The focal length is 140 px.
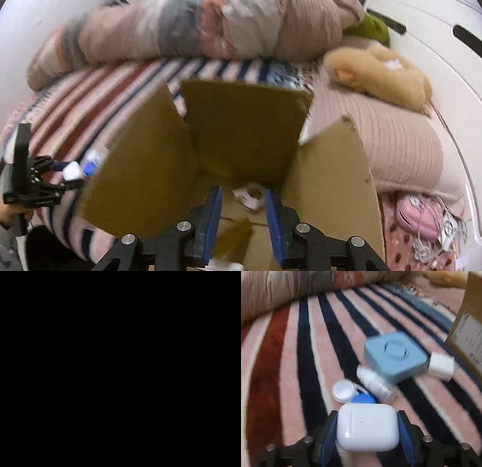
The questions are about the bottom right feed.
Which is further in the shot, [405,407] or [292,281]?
[292,281]

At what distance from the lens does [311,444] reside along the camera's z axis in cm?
6.8

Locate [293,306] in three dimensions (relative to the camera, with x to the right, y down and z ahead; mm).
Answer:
(-249, -230, 409)

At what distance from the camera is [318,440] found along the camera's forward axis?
73 millimetres

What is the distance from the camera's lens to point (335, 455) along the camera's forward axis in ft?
0.420

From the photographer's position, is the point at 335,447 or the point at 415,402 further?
the point at 415,402

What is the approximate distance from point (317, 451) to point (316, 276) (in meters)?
0.524

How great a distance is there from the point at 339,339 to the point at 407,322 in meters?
0.176

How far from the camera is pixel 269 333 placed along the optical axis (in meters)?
0.295

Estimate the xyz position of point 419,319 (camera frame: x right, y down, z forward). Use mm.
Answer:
(156, -139, 330)

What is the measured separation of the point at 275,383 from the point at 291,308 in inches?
13.20

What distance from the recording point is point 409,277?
0.565 m

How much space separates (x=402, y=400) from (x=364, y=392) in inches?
2.10

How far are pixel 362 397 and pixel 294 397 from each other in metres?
0.101

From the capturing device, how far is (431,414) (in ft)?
0.519

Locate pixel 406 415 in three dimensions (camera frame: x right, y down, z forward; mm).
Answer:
(36, 38, 102)

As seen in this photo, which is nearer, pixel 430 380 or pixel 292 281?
pixel 430 380

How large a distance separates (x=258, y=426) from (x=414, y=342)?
0.316 m

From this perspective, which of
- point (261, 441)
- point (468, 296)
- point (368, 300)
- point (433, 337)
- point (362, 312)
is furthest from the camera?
point (368, 300)

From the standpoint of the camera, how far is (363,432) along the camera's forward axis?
0.093 metres

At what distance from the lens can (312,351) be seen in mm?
242

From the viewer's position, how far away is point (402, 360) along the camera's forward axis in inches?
7.45

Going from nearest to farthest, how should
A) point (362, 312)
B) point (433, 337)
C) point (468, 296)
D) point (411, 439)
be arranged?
1. point (411, 439)
2. point (468, 296)
3. point (433, 337)
4. point (362, 312)
